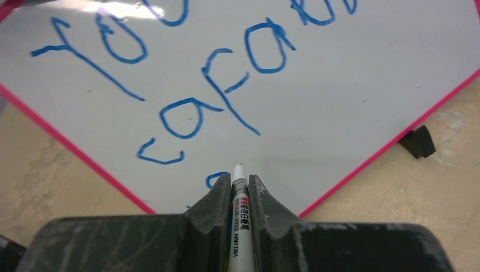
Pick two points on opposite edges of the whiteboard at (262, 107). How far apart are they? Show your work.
Real size: about 34.4 cm
Endpoints: (18, 107), (435, 107)
Apparent size = 435 - 18 = 417 px
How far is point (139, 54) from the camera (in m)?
0.166
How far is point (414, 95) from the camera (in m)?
0.223
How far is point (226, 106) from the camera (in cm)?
18.9
